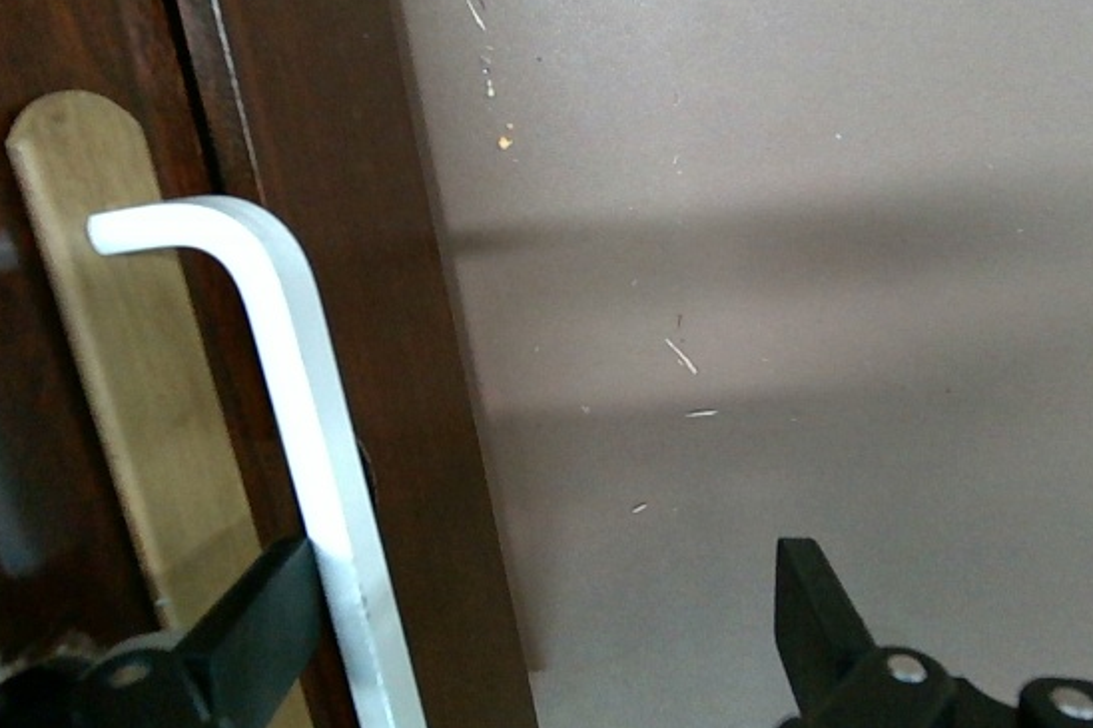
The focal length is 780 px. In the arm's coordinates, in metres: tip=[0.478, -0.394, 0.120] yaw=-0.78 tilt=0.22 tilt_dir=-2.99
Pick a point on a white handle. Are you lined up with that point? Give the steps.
White handle: at (230, 230)
Spot straight below the gripper: (615, 341)
Error right in the image ~ -0.049 m
Error up in the image ~ 0.075 m
Image right, in the arm's axes = (cos(yaw), sin(yaw)) = (cos(-0.78), sin(-0.78)) = (0.711, -0.703)
Image up, in the arm's axes = (-sin(yaw), cos(yaw)) = (0.703, 0.711)
Move = error right * image right + error up * image up = -0.049 * (0.711, -0.703) + 0.075 * (0.703, 0.711) = (0.018, 0.088) m
Target = tip + move = (0.478, -0.394) + (0.018, 0.088) = (0.496, -0.306) m
Length of the move = sqrt(0.018**2 + 0.088**2) = 0.090 m
Lined up (within 0.02 m)? 0.090 >= 0.02, so no
